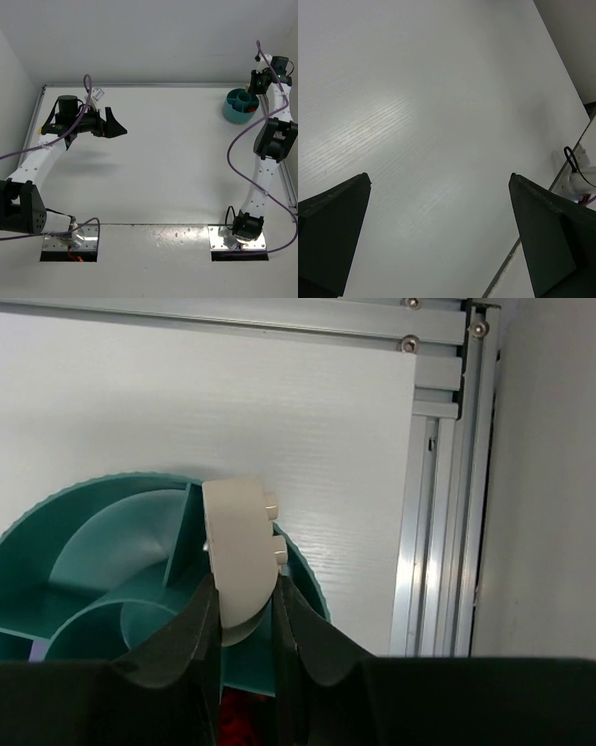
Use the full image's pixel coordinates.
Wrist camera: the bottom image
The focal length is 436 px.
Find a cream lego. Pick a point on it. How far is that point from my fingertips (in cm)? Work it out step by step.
Where the fingertips would meet: at (247, 584), depth ≈ 14.9 cm
Cream lego: at (243, 549), depth ≈ 13.2 cm
Forward = object depth - fingertip depth = 13.2 - 14.9 = -1.7 cm
Right of the fingertips ≈ -0.1 cm
Down from the fingertips ≈ -1.3 cm
Distance = √(forward² + right² + down²) = √((-1.7)² + (-0.1)² + (-1.3)²) = 2.1 cm
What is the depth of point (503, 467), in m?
0.28
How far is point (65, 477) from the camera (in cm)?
25.8
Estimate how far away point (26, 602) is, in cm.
19.7
